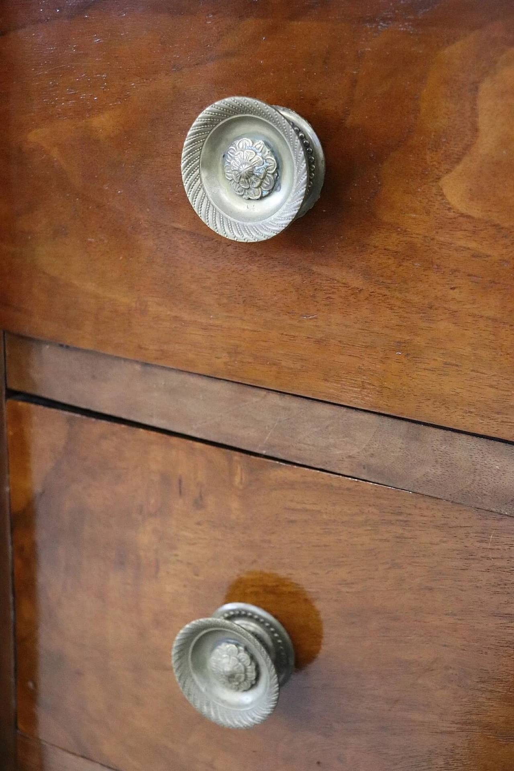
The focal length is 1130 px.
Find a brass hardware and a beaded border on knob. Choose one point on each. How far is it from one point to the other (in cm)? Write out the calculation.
Brass hardware: pixel (251, 167), depth ≈ 30.8 cm
Beaded border on knob: pixel (200, 192), depth ≈ 31.8 cm
Offset in the image plane ≈ 1.5 cm
Depth offset = 31.8 − 30.8 = 1.0 cm
Total distance = √(offset in the image plane² + depth offset²) = √(1.5² + 1.0²) = 1.8 cm
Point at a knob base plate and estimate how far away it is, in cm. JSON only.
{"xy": [263, 634], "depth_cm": 35.4}
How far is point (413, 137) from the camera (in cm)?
30.5
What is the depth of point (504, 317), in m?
0.307
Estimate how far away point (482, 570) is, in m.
0.327
